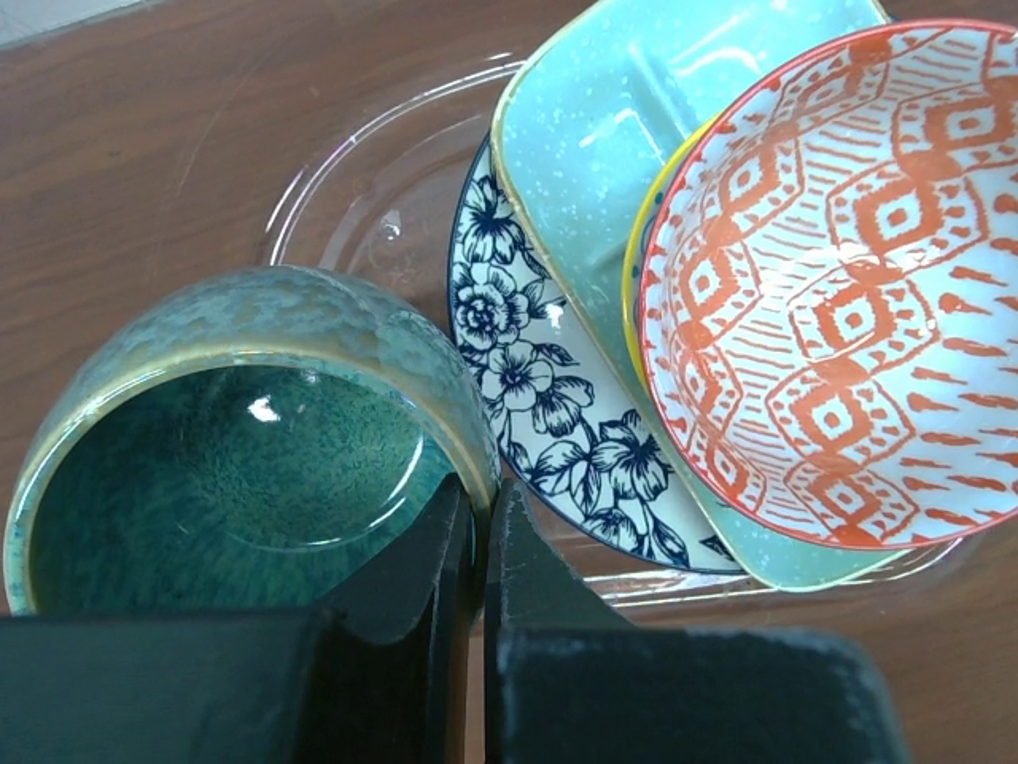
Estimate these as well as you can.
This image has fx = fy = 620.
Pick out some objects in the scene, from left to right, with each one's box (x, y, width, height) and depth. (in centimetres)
clear glass plate: [262, 53, 699, 563], 28.6 cm
blue floral plate: [449, 140, 292, 433], 24.5 cm
orange patterned bowl: [639, 21, 379, 528], 18.5 cm

